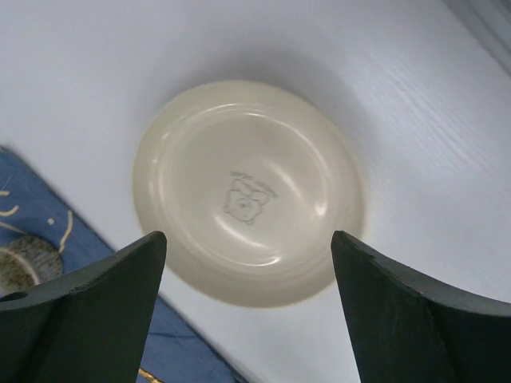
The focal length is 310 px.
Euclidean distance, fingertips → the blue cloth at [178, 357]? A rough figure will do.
~0.29 meters
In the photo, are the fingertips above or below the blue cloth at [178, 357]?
above
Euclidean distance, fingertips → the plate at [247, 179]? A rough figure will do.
~0.13 meters
